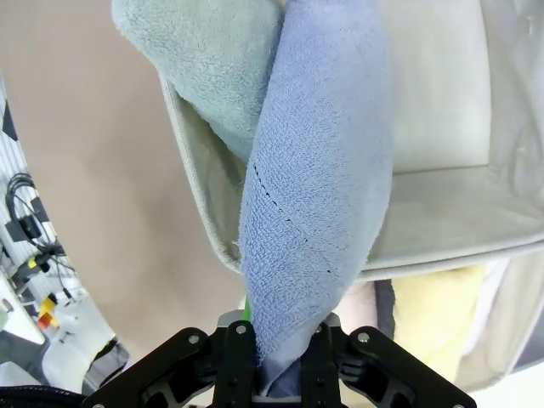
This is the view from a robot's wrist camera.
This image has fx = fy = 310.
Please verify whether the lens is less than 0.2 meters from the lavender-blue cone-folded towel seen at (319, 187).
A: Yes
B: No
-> A
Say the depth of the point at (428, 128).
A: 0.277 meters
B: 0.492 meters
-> A
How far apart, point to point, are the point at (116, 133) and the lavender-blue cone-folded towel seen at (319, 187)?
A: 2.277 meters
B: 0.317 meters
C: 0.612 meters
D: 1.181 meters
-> B
